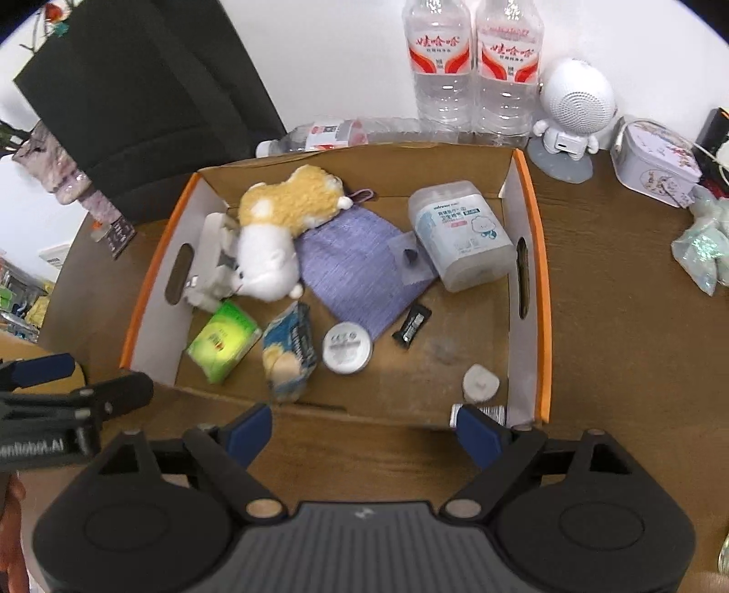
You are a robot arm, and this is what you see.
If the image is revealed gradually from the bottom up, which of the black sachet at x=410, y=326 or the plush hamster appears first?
The black sachet.

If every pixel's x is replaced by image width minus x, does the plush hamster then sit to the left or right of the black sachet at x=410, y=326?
Right.

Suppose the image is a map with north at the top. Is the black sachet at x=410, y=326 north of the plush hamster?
No.

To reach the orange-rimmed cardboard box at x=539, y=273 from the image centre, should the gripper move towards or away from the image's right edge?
Towards.

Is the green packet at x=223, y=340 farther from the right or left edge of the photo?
Right.

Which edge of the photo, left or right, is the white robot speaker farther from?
Left.

